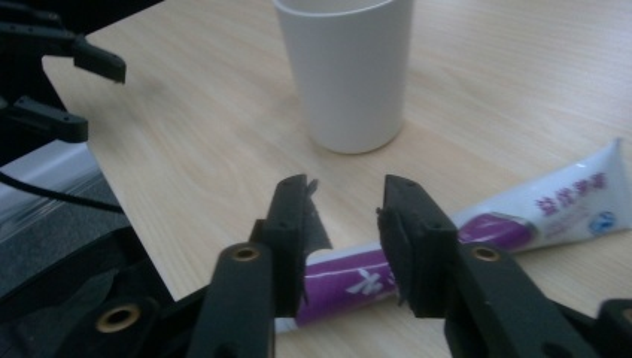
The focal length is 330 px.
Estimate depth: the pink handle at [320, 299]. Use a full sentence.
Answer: I don't see any pink handle in this image.
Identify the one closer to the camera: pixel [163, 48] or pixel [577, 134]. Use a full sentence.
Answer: Between pixel [163, 48] and pixel [577, 134], the lens is nearest to pixel [577, 134].
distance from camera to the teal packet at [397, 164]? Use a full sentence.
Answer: I can't tell, because I don't see any teal packet.
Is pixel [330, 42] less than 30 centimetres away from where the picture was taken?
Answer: Yes
